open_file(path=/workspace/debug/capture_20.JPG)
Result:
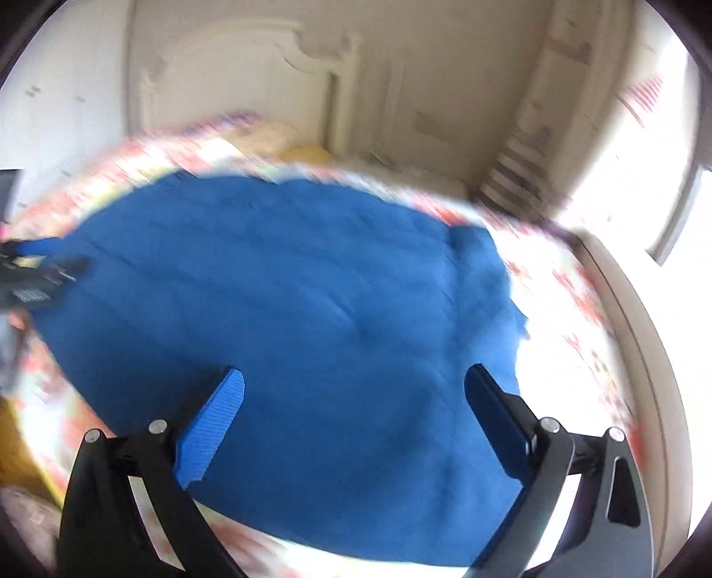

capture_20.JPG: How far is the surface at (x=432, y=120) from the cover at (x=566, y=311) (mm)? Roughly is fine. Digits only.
937
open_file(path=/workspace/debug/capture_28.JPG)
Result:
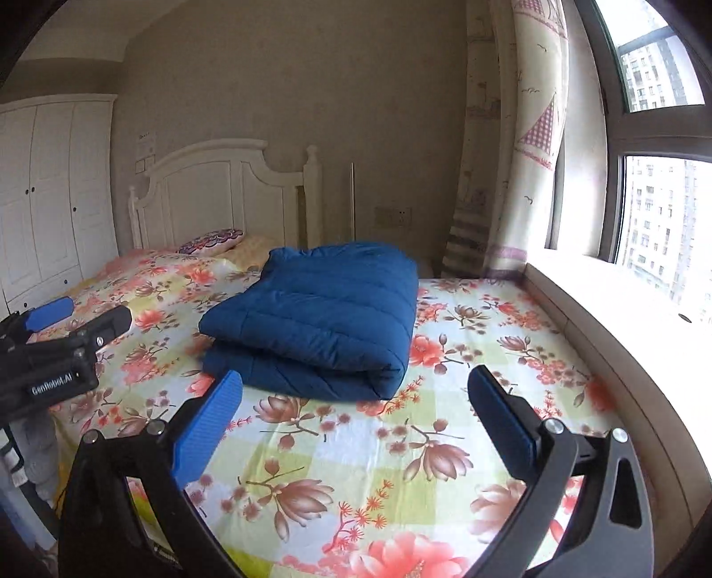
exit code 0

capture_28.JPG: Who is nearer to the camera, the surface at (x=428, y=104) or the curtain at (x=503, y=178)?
curtain at (x=503, y=178)
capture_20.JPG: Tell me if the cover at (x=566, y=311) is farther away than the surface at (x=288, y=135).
No.
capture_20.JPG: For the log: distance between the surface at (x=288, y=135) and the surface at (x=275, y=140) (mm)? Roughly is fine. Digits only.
98
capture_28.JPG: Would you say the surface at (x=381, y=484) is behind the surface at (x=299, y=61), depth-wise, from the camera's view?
No.
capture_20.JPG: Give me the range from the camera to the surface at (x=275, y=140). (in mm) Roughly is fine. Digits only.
952
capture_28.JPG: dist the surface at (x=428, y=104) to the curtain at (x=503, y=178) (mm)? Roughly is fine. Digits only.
779
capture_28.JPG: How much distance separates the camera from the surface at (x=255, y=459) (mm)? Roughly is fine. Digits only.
216
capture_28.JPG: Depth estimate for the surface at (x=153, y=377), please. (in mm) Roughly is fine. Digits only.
306
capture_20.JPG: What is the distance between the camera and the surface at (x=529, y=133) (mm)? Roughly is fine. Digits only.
583
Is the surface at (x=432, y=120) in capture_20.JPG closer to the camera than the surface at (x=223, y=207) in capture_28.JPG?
Yes.
